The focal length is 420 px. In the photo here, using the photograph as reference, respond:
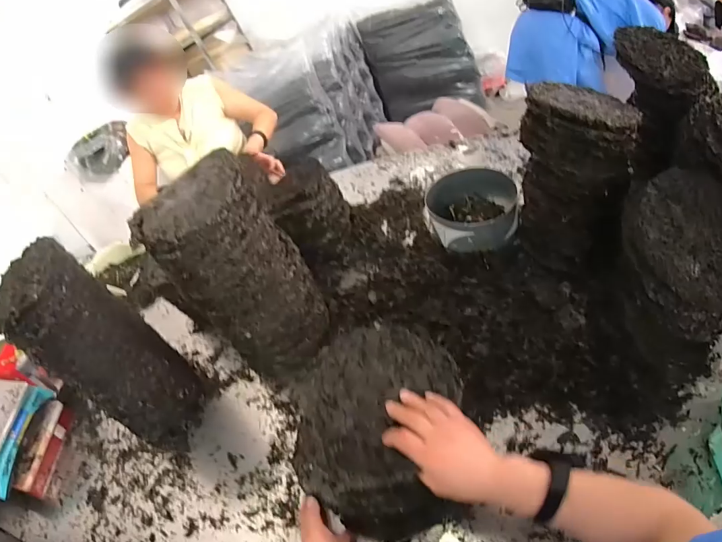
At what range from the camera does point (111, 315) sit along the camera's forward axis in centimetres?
64.9

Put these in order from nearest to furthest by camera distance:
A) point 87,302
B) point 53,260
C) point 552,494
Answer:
point 552,494 < point 53,260 < point 87,302

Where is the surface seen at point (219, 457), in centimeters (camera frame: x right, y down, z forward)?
(-24.9, 34.2, 67.3)

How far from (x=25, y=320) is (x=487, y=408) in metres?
0.759

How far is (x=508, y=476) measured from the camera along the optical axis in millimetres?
356

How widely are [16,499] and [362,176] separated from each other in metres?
1.372

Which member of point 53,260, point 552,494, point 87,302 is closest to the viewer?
point 552,494

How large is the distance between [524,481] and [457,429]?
0.323ft

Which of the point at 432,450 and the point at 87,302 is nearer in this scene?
the point at 432,450

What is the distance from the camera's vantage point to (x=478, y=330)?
2.242 feet

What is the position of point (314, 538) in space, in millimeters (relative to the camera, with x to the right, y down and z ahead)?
(-43, 324, 430)

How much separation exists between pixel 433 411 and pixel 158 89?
1.111m

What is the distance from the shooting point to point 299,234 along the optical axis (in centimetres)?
90.6

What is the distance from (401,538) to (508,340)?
1.143 ft

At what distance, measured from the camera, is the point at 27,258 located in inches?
22.59

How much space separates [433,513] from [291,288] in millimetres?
423

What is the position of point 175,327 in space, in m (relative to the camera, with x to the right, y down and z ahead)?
(-0.488, 0.147, 1.014)

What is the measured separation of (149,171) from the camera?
1.265 meters

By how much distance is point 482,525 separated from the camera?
1.554 feet

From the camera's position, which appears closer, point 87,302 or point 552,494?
point 552,494

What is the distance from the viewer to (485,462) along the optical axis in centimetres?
38.0

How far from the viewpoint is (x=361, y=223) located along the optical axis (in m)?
1.003
